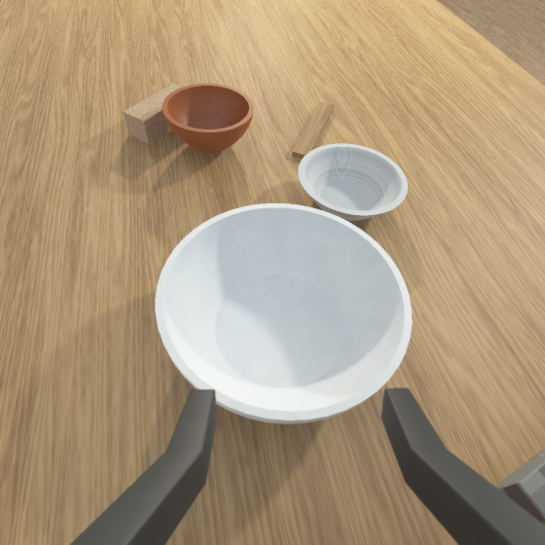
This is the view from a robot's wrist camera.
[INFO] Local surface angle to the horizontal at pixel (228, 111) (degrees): 57°
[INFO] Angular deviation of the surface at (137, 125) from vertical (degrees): 1°
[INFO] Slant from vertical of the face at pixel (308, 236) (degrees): 29°
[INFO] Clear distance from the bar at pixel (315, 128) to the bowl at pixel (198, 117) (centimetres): 4.8 centimeters
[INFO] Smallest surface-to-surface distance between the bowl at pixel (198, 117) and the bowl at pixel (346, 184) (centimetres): 5.9 centimeters
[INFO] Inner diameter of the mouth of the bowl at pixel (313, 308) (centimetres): 13.9 centimeters
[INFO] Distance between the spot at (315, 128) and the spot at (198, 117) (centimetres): 11.9 centimeters
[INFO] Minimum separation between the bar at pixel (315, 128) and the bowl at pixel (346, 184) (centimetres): 2.4 centimeters
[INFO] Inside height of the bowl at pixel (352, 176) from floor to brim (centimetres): 2.4 centimeters
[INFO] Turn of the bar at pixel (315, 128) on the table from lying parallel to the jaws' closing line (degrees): 70°
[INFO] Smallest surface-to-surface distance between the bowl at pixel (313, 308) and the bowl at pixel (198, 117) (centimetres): 9.9 centimeters
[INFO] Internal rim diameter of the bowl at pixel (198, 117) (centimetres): 7.3 centimeters
